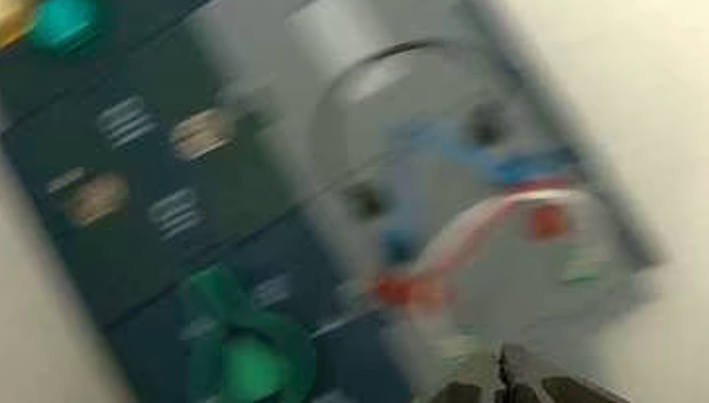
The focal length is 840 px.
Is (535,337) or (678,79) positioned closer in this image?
(535,337)

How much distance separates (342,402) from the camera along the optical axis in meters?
0.337

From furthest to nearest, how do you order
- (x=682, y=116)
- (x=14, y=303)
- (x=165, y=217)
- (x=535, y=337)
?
(x=14, y=303) → (x=682, y=116) → (x=165, y=217) → (x=535, y=337)

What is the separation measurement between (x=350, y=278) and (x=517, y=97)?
10.1cm

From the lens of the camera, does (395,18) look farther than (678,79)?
No

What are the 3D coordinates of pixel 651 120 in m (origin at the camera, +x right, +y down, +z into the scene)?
(0.152, -0.041, 0.413)

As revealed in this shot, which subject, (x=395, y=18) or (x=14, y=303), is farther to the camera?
(x=14, y=303)

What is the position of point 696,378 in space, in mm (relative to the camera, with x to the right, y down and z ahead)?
(168, 87, 391)

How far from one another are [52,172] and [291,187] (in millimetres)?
105

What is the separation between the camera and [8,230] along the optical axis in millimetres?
470

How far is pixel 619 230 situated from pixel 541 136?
0.050 meters

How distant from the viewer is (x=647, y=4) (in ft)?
1.382

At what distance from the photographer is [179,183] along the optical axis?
362mm

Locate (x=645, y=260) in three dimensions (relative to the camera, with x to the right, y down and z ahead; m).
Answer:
(0.116, 0.023, 0.320)

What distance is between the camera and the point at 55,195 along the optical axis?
37.2 cm

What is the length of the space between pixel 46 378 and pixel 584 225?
0.964 feet

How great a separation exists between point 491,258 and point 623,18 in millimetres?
170

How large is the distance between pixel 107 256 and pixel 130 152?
0.148ft

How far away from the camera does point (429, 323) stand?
1.096ft

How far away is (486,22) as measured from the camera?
1.145ft

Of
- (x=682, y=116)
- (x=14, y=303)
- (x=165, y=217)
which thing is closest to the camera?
(x=165, y=217)

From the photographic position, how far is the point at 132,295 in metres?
0.359

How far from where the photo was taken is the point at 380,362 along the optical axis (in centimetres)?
33.6
